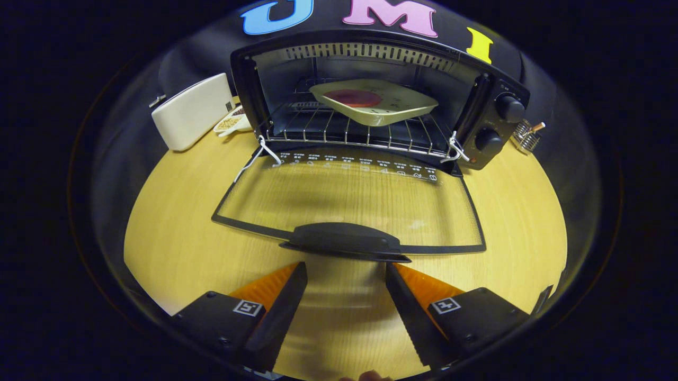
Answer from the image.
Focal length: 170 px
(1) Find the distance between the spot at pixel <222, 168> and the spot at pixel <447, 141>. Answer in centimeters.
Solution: ~33.5 cm
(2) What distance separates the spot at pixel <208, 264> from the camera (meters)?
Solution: ~0.148 m
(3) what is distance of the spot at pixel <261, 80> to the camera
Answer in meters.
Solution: ~0.134 m
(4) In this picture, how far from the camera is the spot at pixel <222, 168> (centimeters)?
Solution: ~23.5 cm
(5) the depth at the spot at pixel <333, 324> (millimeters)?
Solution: ~118 mm
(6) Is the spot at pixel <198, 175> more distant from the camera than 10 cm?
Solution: yes
